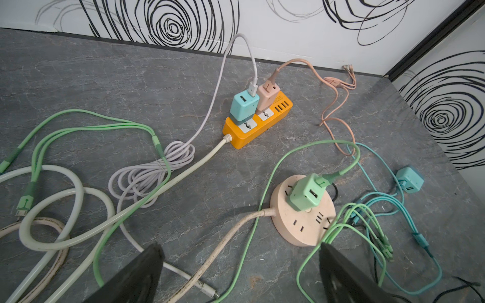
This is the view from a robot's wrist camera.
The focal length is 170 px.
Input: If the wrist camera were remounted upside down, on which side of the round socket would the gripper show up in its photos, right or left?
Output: Right.
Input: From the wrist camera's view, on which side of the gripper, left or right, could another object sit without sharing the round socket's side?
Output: Left.
